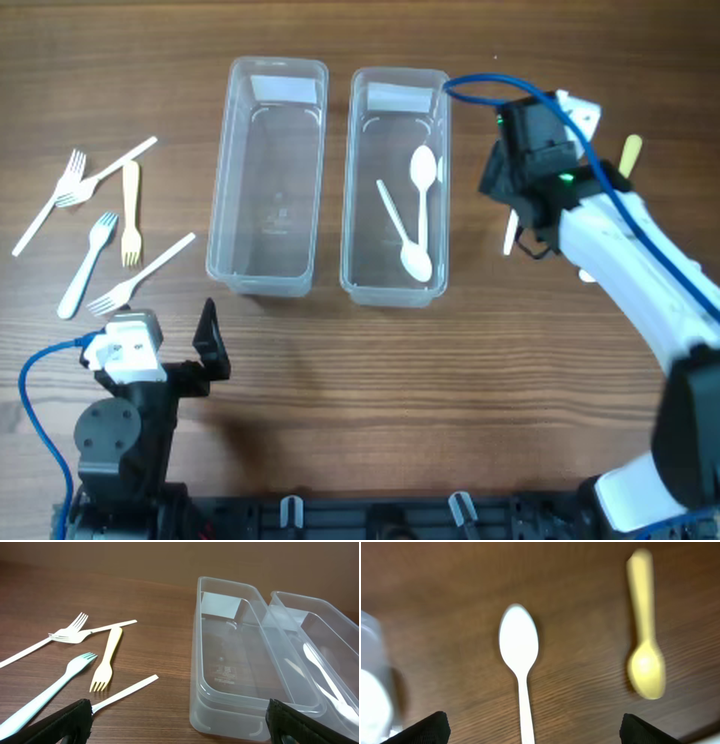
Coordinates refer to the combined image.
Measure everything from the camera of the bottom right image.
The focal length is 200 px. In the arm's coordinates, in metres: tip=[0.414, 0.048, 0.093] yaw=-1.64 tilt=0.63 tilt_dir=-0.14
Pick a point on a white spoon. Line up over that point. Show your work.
White spoon: pixel (519, 645)
Going straight down, the gripper lands at: (529, 706)
Gap right in the image ≈ -0.011 m
Gap up in the image ≈ 0.057 m
Image right, in the arm's axes = (cos(yaw), sin(yaw)) = (cos(-1.64), sin(-1.64)) = (-0.069, -0.998)
Image up, in the arm's axes = (-sin(yaw), cos(yaw)) = (0.998, -0.069)
Move = gap right * image right + gap up * image up = -0.011 * (-0.069, -0.998) + 0.057 * (0.998, -0.069) = (0.058, 0.007) m
New position = tip + move = (0.414, 0.048) + (0.058, 0.007) = (0.472, 0.055) m
Length of the move = sqrt(0.058^2 + 0.007^2) = 0.058 m
Lined up before the move (within 0.02 m)? 0.058 >= 0.02, so no
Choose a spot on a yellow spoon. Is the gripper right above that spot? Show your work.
Yellow spoon: pixel (647, 663)
Going straight down, the gripper lands at: (529, 706)
Gap right in the image ≈ 0.116 m
Gap up in the image ≈ 0.041 m
Image right, in the arm's axes = (cos(yaw), sin(yaw)) = (cos(-1.64), sin(-1.64)) = (-0.069, -0.998)
Image up, in the arm's axes = (-sin(yaw), cos(yaw)) = (0.998, -0.069)
Move = gap right * image right + gap up * image up = 0.116 * (-0.069, -0.998) + 0.041 * (0.998, -0.069) = (0.033, -0.119) m
New position = tip + move = (0.414, 0.048) + (0.033, -0.119) = (0.447, -0.071) m
Length of the move = sqrt(0.033^2 + (-0.119)^2) = 0.123 m
Lined up (within 0.02 m)? 0.123 >= 0.02, so no
